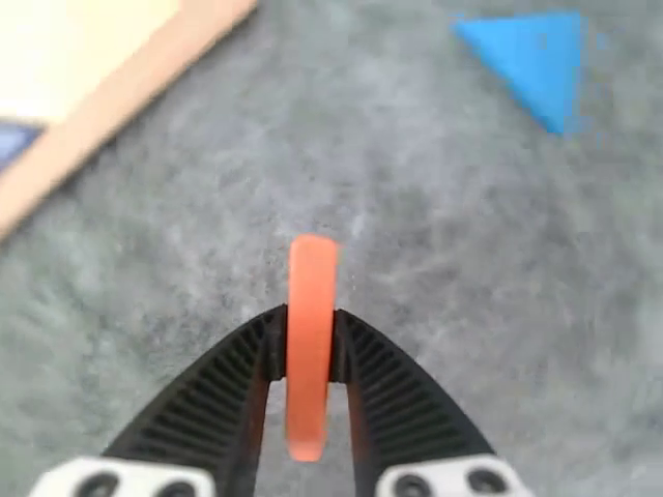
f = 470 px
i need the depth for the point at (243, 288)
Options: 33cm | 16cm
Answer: 16cm
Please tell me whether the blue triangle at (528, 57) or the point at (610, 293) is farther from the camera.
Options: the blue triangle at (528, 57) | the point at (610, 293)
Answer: the point at (610, 293)
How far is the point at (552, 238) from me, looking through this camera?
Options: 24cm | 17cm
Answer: 17cm
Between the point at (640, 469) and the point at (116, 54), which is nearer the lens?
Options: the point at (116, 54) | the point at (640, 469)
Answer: the point at (116, 54)
